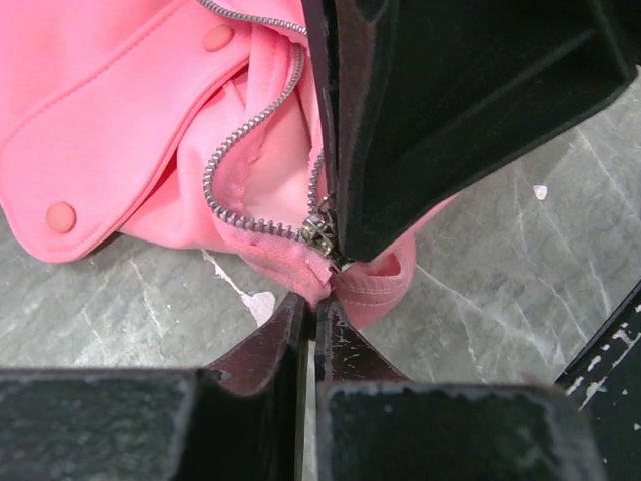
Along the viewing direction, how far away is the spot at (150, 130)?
Maybe 20.7 cm.
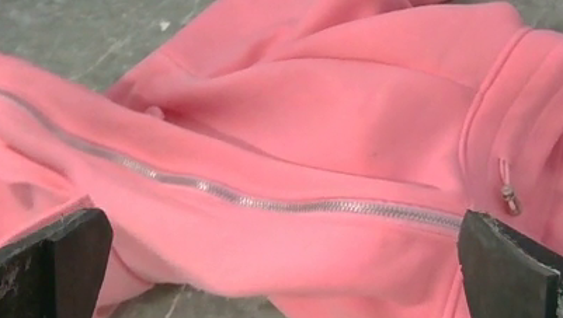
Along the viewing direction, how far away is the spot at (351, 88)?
Maybe 41.3 cm.
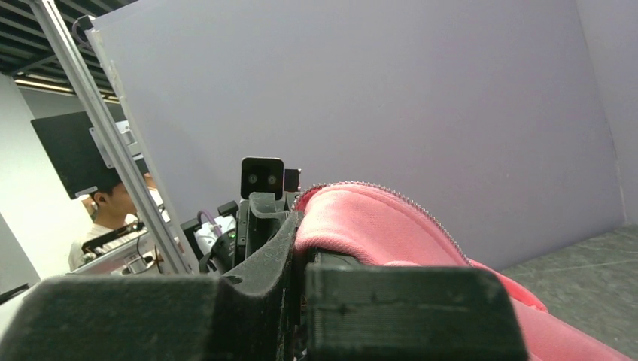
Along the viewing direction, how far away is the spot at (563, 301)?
Maybe 59.5 cm.
